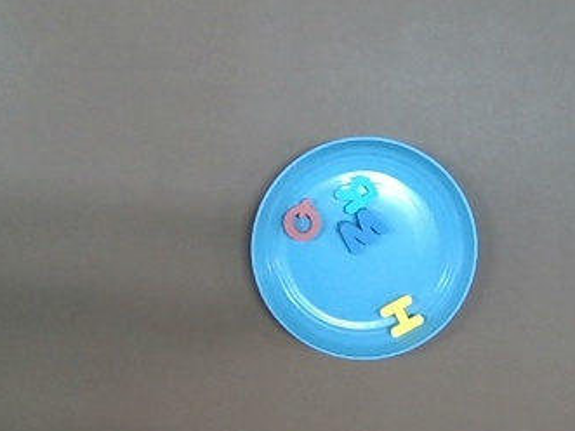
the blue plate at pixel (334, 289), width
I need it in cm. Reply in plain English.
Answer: The breadth of the blue plate at pixel (334, 289) is about 19.8cm.
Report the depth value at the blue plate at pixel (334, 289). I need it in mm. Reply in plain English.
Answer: In this image, the depth of the blue plate at pixel (334, 289) is roughly 607mm.
